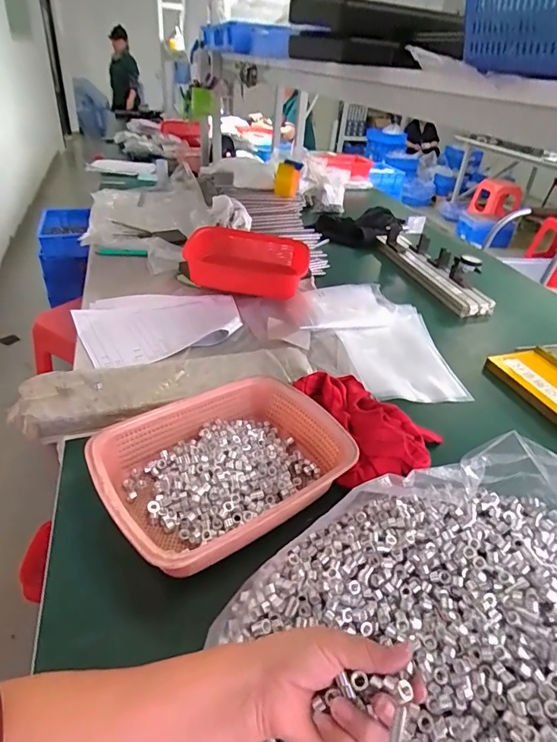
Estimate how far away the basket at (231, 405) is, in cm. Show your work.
Opposite edges: (115, 525), (321, 408)
True size ≈ 30.2 cm
Apparent size = √((321 - 115)² + (525 - 408)²) = 237 px
Focal length ≈ 440 px
Depth = focal length × true size / apparent size = 440 × 30.2 / 237 = 56.1 cm
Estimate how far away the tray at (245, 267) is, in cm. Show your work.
Opposite edges: (181, 251), (309, 270)
True size ≈ 32.7 cm
Apparent size = √((309 - 181)² + (270 - 251)²) = 129 px
Depth = focal length × true size / apparent size = 440 × 32.7 / 129 = 111.5 cm
